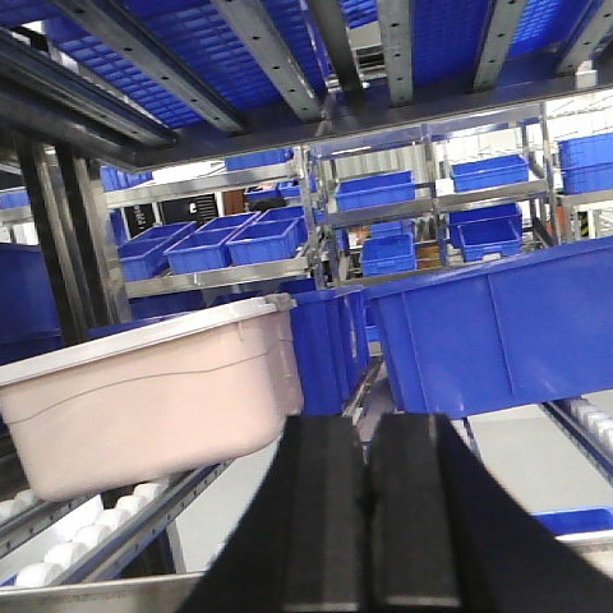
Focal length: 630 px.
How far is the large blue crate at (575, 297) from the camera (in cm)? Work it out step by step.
Actual size ≈ 16.6 cm
Opposite edges: (565, 244), (595, 391)
Size in pixels = sqrt((595 - 565)^2 + (391 - 244)^2) = 150 px
Distance = focal length * actual size / size in pixels = 630 * 16.6 / 150 = 69.7 cm
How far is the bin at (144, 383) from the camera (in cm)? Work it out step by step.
Actual size ≈ 14.6 cm
Opposite edges: (130, 330), (169, 474)
Size in pixels = sqrt((169 - 130)^2 + (474 - 330)^2) = 149 px
Distance = focal length * actual size / size in pixels = 630 * 14.6 / 149 = 61.7 cm
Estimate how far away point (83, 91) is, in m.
0.877
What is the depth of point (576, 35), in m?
0.949
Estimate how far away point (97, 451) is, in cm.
61.7
